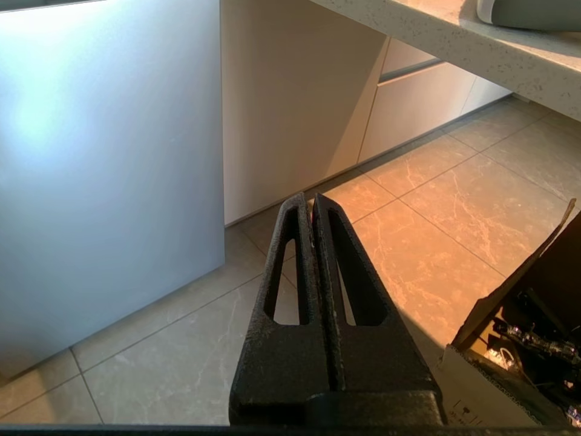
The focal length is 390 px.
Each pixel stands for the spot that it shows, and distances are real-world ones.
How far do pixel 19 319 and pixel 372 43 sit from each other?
1133 mm

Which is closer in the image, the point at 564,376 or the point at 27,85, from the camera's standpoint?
the point at 27,85

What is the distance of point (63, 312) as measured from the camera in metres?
0.872

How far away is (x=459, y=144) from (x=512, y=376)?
1.093 m

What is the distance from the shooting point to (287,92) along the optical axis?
3.351 ft

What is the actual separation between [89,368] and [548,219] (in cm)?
160.3

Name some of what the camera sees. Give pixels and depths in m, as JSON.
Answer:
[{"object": "cardboard box", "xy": [566, 291], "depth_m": 1.112}, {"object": "floor", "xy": [434, 231], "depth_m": 1.389}]

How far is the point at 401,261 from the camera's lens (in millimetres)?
1277

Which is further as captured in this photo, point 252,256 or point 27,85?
point 252,256

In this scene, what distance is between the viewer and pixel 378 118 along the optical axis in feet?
4.545

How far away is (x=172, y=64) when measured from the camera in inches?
27.25

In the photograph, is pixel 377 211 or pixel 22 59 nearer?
pixel 22 59

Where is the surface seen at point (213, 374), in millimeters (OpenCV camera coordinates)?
(-193, 392, 968)

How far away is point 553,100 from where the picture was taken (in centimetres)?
39.1

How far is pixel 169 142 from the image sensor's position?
78.4 centimetres

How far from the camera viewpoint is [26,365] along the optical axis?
2.948 ft

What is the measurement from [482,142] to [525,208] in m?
0.442

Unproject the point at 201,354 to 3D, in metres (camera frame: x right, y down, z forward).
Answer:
(-0.231, 0.353, 1.000)
